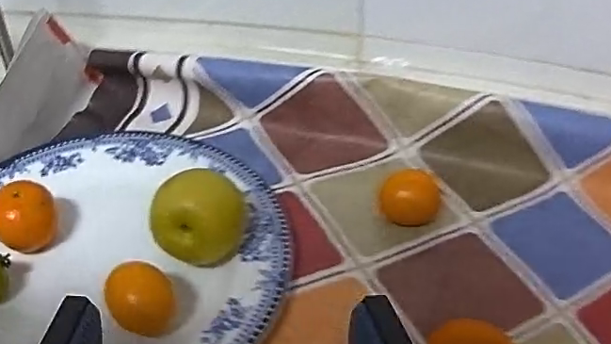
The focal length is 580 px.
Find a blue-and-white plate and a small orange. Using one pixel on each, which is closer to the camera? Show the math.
Blue-and-white plate: at (104, 181), depth ≈ 36.2 cm
Small orange: at (20, 216), depth ≈ 30.3 cm
Comparison: 30.3 < 36.2
Answer: small orange
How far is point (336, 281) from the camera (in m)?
0.29
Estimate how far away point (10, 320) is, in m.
0.28
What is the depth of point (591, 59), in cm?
31.3
